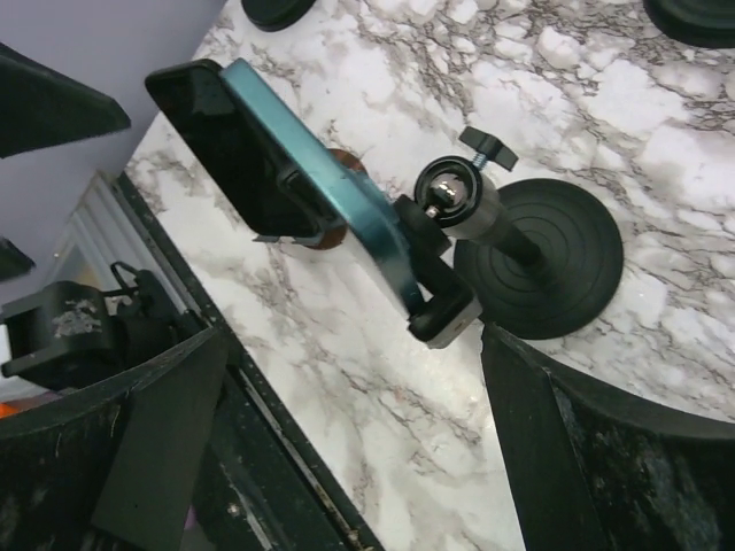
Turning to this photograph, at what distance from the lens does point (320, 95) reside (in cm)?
43.8

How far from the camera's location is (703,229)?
0.892 ft

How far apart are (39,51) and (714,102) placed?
63.0 cm

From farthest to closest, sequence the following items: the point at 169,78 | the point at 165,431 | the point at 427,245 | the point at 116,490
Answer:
1. the point at 169,78
2. the point at 427,245
3. the point at 165,431
4. the point at 116,490

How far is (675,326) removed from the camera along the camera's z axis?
272mm

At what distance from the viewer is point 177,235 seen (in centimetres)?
51.5

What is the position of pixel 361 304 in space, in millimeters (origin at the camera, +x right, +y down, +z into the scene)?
(-8, 23, 384)

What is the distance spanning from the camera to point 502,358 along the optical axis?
0.406 feet

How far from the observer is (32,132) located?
200 millimetres

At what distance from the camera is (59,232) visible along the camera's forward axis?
2.096 ft

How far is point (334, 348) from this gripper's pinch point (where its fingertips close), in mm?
246

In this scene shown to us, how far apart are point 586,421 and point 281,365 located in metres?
0.36

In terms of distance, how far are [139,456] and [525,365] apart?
3.46 inches

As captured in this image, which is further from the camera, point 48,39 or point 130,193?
point 130,193

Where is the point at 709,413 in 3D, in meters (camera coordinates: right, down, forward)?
(0.197, 0.079, 0.259)

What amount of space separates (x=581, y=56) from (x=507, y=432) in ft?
1.01

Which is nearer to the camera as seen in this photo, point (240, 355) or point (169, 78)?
point (169, 78)

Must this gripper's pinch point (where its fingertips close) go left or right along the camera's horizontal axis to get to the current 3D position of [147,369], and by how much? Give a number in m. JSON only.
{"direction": "left", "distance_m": 0.047}

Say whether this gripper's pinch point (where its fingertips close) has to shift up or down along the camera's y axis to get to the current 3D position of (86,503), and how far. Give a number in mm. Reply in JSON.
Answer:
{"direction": "down", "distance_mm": 20}

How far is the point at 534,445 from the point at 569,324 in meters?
0.21

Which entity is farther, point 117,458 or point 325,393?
point 325,393

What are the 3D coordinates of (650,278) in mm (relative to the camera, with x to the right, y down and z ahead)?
(177, 0, 282)

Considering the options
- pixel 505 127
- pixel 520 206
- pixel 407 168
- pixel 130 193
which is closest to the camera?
pixel 520 206

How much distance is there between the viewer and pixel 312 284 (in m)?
0.41

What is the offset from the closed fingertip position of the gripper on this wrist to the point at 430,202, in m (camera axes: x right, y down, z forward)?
(0.028, -0.048, 0.018)

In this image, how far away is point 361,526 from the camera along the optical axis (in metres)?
0.36

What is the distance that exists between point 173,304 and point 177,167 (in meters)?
0.17
